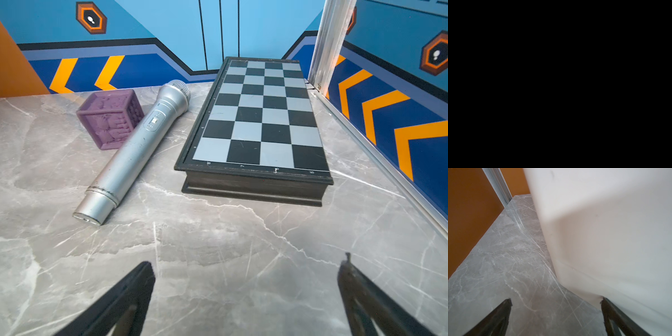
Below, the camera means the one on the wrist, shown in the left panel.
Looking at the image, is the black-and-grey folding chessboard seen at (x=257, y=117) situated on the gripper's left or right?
Should be right.
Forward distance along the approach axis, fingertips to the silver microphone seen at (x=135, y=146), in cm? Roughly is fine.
15 cm from the fingertips.
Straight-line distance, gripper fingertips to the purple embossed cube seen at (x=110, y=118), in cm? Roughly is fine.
About 25 cm.
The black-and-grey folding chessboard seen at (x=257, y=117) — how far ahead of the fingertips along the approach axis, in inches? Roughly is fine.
I'd say 8 in.
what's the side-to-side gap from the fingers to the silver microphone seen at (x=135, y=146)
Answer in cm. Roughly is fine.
That's 13 cm left.
